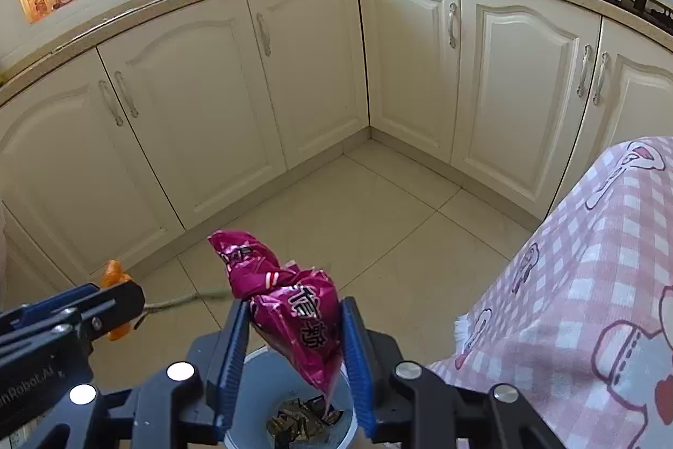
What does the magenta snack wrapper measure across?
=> 3.2cm
